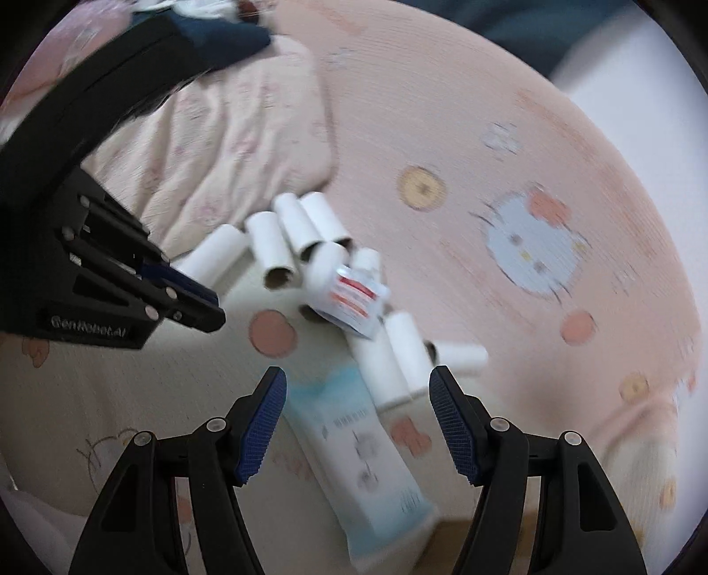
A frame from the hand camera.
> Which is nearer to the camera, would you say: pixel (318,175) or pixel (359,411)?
Pixel (359,411), it seems.
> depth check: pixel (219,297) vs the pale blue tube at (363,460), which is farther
Pixel (219,297) is deeper.
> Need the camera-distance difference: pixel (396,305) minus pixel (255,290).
About 8.4 centimeters.
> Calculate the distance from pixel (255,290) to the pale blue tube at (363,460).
~21.6 centimeters
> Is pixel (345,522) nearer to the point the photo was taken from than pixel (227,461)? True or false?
false
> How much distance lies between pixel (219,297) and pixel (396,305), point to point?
Just about 23.7 centimeters.
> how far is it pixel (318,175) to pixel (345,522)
About 45.0 centimeters.
